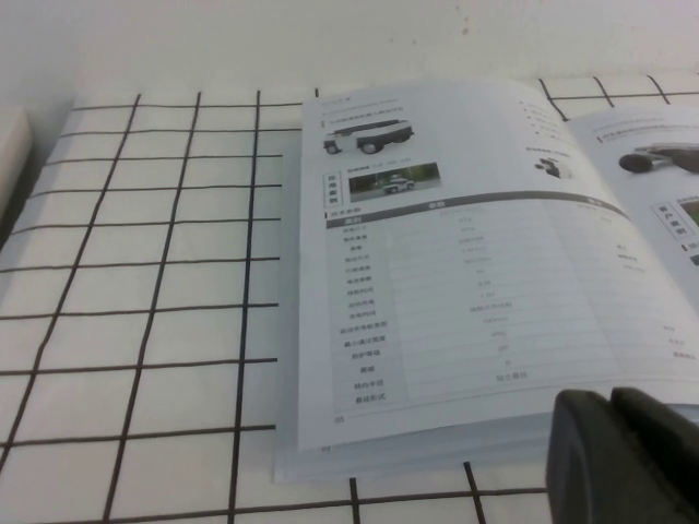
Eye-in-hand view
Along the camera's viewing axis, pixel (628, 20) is 56.3 cm out.
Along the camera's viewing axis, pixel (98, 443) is 29.1 cm out.
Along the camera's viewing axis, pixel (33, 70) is 54.1 cm out.
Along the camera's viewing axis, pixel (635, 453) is 8.7 cm out.
